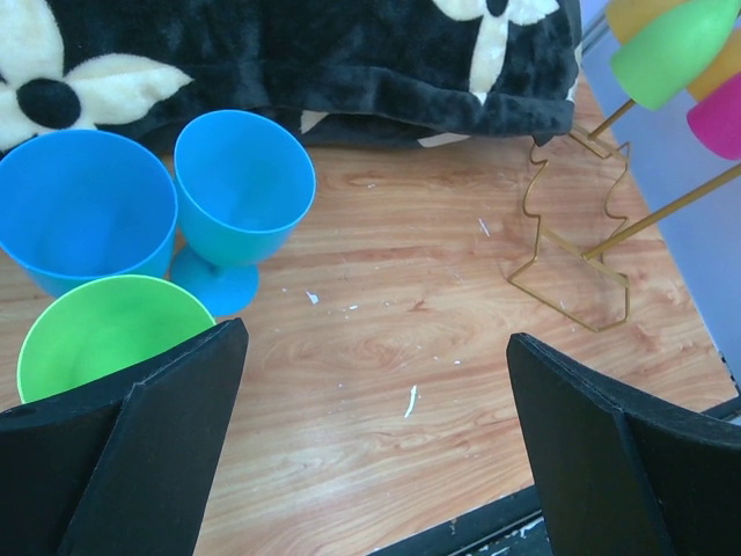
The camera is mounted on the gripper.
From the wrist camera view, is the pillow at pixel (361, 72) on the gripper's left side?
Yes
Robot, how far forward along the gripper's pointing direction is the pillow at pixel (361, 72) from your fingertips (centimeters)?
Roughly 29.1 centimetres.
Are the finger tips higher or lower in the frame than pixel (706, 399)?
Higher.
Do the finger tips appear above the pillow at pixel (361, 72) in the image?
No.
